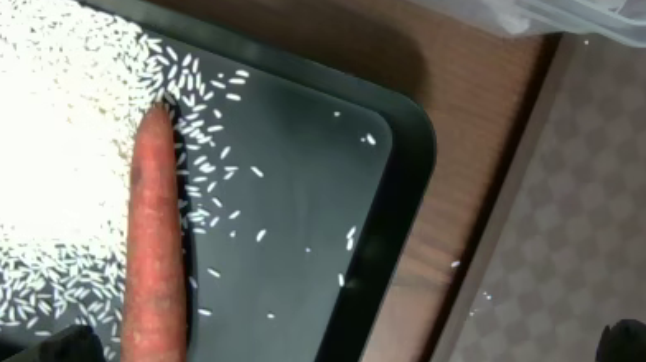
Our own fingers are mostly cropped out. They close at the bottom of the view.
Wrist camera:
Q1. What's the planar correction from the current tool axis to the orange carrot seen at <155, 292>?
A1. 3.2 in left, then 3.0 in down.

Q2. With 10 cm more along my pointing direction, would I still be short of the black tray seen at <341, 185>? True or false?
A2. True.

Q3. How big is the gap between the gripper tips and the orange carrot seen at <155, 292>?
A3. About 6.2 in.

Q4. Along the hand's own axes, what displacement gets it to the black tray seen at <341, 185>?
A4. 0.1 in left, then 1.9 in down, then 6.0 in forward.

